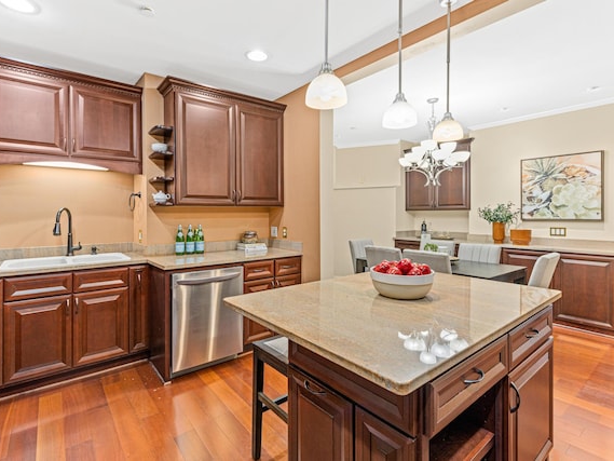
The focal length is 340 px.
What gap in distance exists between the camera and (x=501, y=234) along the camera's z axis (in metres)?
4.60

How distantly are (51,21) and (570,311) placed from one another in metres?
5.47

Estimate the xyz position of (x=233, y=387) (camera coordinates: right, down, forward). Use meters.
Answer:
(-0.56, 1.19, 2.53)

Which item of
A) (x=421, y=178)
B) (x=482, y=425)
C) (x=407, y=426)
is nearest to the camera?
(x=407, y=426)

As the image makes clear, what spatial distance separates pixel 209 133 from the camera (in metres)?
3.14

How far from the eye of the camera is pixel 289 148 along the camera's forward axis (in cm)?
362

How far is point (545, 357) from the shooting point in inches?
65.4

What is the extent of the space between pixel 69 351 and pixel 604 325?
16.7ft

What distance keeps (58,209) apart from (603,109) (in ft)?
18.9

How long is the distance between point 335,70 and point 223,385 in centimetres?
280

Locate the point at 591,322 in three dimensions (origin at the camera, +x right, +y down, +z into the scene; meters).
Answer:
(3.08, 0.99, 3.76)

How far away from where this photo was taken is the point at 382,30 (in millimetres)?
2407

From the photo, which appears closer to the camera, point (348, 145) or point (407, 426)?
point (407, 426)

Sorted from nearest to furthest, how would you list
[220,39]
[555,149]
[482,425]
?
[482,425]
[220,39]
[555,149]

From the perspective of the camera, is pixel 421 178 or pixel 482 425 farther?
pixel 421 178

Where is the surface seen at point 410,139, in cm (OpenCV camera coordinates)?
(176, -155, 580)

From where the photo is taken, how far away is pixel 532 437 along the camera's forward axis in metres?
1.54

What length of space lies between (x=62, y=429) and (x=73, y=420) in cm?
8

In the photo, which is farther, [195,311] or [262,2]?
[195,311]

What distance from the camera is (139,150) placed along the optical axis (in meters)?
3.05

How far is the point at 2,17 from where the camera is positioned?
2089 millimetres

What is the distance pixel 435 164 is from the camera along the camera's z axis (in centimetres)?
412

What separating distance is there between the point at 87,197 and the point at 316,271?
7.38ft
